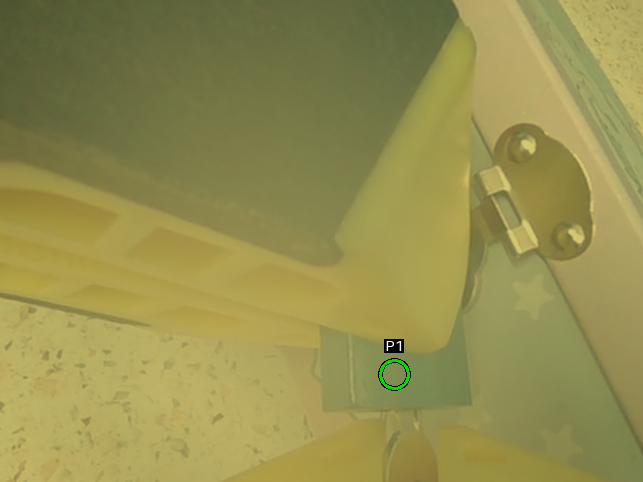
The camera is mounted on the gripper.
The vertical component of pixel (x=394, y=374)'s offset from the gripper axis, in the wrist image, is 2.1 centimetres up.
